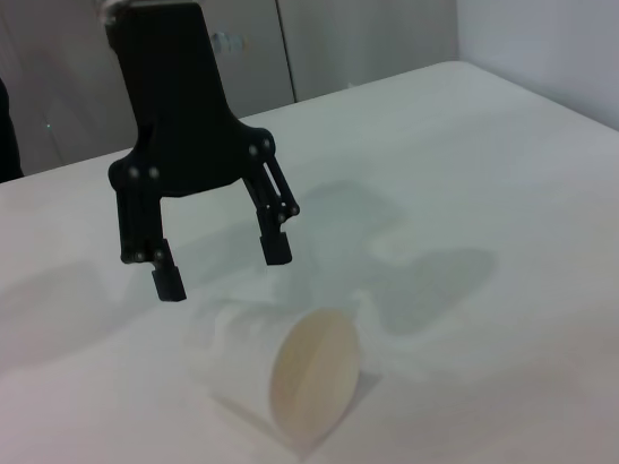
Question: Can you tell me whether the surface at column 15, row 454 or the surface at column 187, row 132 is closer to the camera?
Answer: the surface at column 187, row 132

Question: How far do you reckon the surface at column 505, row 66 is from the surface at column 338, row 271?
Answer: 0.407 m

Question: Which of the surface at column 543, row 392 and the surface at column 505, row 66 is the camera farther from?
Answer: the surface at column 505, row 66

Question: How far back from the lens is the surface at column 338, row 271?
Answer: 0.503 m

Question: What's the range from the camera to the surface at column 336, row 105?
Answer: 0.772 m

Question: At what distance from the camera does the surface at column 317, row 413 appear?
Answer: 0.387 m

